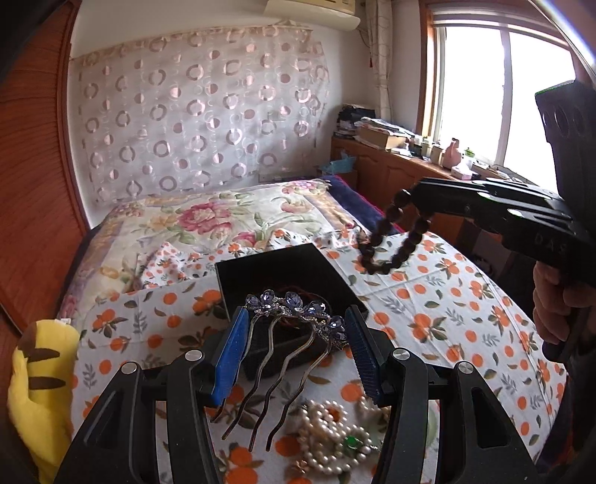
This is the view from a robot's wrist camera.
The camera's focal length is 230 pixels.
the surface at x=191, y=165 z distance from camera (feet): 6
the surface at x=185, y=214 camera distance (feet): 3
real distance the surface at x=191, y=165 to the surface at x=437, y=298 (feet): 7
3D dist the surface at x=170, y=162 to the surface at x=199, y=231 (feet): 4
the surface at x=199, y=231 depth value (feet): 3
